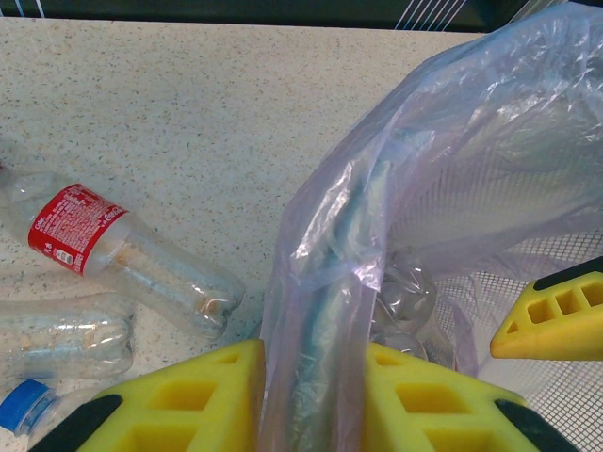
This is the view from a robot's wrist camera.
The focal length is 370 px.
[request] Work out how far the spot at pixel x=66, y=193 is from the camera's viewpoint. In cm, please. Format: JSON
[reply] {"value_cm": 27.6}
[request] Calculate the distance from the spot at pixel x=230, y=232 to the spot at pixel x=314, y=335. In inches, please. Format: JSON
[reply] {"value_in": 12.0}
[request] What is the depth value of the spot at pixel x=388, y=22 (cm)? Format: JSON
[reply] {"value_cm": 58.8}
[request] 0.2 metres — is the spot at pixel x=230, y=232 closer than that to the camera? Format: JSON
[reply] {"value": false}
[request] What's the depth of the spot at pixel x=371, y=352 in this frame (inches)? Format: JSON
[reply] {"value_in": 3.1}
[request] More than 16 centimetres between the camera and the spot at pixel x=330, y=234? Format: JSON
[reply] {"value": false}
